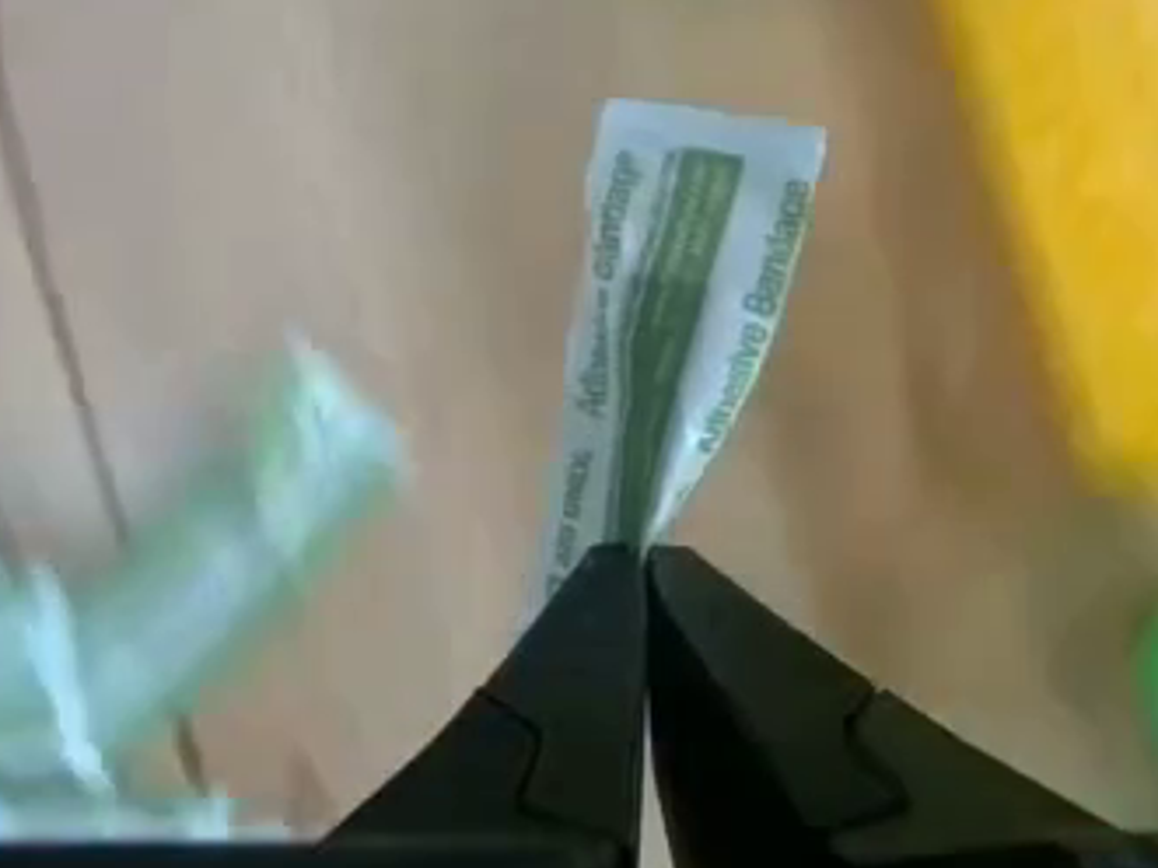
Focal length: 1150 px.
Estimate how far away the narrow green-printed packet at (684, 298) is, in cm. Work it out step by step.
Physical span ~ 4.0 cm
Edges: (646, 542), (714, 114)
Span in the image = sqrt((714 - 646)**2 + (542 - 114)**2) = 433 px
Distance = focal length * physical span / span in the image = 1150 * 4.0 / 433 = 10.6 cm
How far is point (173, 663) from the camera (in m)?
0.147
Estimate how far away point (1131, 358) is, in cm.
15.2
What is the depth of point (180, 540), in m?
0.148
